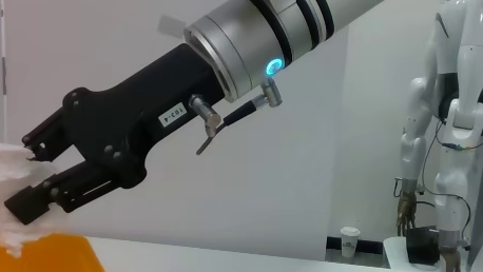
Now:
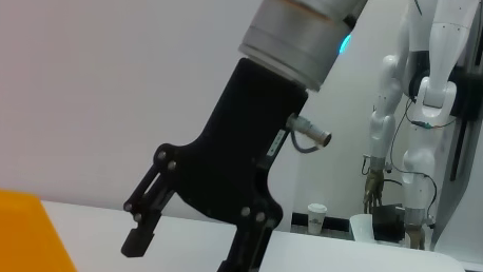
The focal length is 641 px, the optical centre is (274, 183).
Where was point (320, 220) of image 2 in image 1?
[353, 244]
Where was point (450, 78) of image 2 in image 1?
[480, 99]
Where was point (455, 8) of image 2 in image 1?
[481, 30]
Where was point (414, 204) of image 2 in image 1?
[448, 226]
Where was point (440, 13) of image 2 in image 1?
[466, 35]
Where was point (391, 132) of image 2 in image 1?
[422, 154]
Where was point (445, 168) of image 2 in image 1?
[478, 189]
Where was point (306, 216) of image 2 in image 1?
[339, 240]
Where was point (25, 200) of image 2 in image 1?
[75, 242]
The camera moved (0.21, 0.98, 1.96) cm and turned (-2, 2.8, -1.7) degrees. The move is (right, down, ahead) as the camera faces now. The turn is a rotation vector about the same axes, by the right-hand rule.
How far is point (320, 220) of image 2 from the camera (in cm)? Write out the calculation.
In image 1: (353, 244)
Lens distortion: small
Without the rotation = (353, 244) rotated by (2, -2.8, 1.7) degrees = (320, 223)
Shift in y = 223 - 220 = 3 px, too small to triangulate
Estimated depth: about 271.1 cm
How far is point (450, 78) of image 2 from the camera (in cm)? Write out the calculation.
In image 1: (480, 99)
Lens distortion: small
Without the rotation = (480, 99) rotated by (2, -2.8, 1.7) degrees = (450, 83)
Shift in y = 83 - 78 = 5 px, too small to triangulate
Estimated depth: about 184.6 cm
